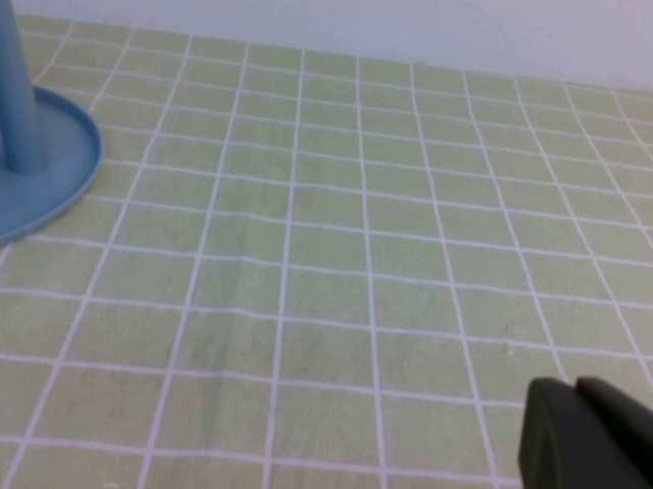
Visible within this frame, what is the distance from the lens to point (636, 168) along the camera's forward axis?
514mm

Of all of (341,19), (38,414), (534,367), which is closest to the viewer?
(38,414)

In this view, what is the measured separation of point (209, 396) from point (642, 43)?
0.537 m

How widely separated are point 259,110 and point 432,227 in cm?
17.0

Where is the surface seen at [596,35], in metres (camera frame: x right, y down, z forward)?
(0.254, -0.208, 0.583)

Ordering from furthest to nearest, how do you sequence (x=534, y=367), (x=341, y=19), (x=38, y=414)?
(x=341, y=19), (x=534, y=367), (x=38, y=414)

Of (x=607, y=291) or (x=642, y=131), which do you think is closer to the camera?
(x=607, y=291)

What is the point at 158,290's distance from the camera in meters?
0.331

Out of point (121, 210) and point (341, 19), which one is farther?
point (341, 19)

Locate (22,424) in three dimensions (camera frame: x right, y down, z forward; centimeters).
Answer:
(-12.8, 7.1, 26.4)

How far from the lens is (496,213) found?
436 mm

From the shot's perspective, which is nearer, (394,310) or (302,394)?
(302,394)

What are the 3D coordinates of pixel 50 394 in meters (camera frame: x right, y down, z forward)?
(-0.121, 0.061, 0.276)

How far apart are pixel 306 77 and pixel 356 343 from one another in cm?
28.9

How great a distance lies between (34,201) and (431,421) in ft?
0.836

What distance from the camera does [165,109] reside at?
460mm

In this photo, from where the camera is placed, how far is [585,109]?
0.578 meters

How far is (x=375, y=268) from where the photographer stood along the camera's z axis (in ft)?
1.223

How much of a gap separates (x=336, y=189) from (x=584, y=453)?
34.5cm

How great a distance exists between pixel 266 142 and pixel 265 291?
150mm

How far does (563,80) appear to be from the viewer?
0.615m

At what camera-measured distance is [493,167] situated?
1.569 ft

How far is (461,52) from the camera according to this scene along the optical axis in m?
0.587
